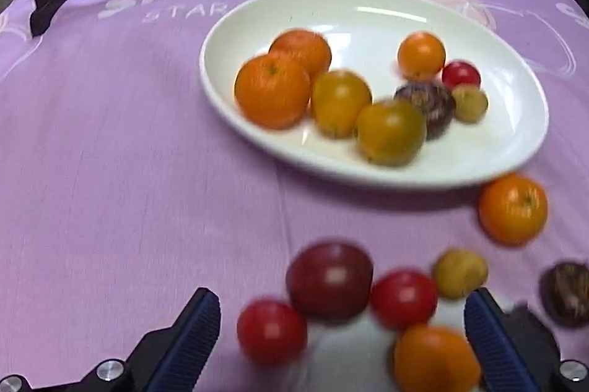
A grasp on the dark brown fruit at [327, 281] requires a jaw opening of about 4 cm.
The 3D distance between the red cherry tomato at [403, 298] and the orange tomato at [513, 203] comes to 9 cm.
Of the two, the dark brown fruit at [327, 281] and the white plate at [365, 25], the one nearest the camera is the dark brown fruit.
The z-distance from the camera to the orange tomato at [513, 203] is 20 cm.
